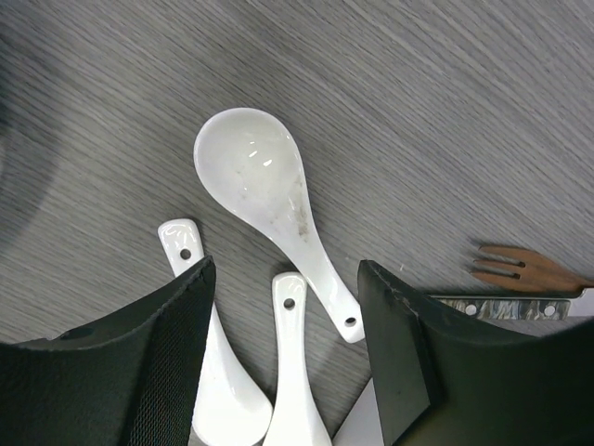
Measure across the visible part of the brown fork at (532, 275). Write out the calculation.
Physical size ≈ 2.2 cm
Edges: (530, 290), (537, 253)
Apparent size = √((537 - 530)² + (290 - 253)²) = 38 px
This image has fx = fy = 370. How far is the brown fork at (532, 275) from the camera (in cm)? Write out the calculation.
Distance = focal length × physical size / apparent size = 370 × 2.2 / 38 = 21.4 cm
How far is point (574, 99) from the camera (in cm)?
18.3
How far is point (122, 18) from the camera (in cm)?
15.1
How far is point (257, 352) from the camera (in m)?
0.196
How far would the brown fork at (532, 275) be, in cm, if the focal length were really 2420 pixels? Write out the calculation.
Distance = focal length × physical size / apparent size = 2420 × 2.2 / 38 = 140.1 cm
